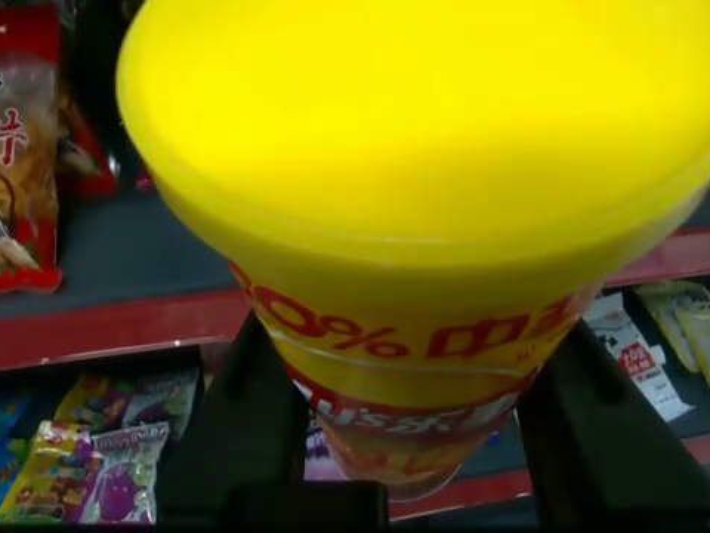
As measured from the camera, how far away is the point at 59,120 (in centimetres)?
47.4

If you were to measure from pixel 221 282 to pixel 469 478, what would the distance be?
470 mm

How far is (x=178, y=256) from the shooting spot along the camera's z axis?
397 millimetres

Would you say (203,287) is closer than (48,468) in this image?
Yes

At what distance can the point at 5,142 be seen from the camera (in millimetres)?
398

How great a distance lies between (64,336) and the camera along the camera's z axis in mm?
363

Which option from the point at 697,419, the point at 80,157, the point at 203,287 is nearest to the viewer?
the point at 203,287

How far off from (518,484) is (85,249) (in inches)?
23.97

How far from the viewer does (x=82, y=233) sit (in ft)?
1.436

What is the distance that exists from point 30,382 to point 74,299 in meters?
0.586

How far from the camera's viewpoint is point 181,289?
0.363 m

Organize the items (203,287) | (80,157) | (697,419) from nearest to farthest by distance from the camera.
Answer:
1. (203,287)
2. (80,157)
3. (697,419)

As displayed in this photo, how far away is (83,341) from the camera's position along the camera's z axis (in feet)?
1.194

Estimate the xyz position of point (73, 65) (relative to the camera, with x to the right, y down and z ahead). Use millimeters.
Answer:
(-292, -208, 507)

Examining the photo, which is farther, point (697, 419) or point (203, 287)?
point (697, 419)

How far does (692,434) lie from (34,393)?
40.62 inches

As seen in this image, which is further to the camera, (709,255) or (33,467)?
(33,467)

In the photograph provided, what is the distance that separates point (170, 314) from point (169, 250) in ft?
0.226

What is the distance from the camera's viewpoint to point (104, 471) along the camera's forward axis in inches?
26.50

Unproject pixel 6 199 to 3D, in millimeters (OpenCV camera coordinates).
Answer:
(-272, -53, 382)

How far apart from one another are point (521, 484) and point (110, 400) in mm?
643

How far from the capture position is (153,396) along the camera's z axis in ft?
2.542

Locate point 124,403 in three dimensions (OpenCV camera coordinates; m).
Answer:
(-0.366, 0.219, 0.770)
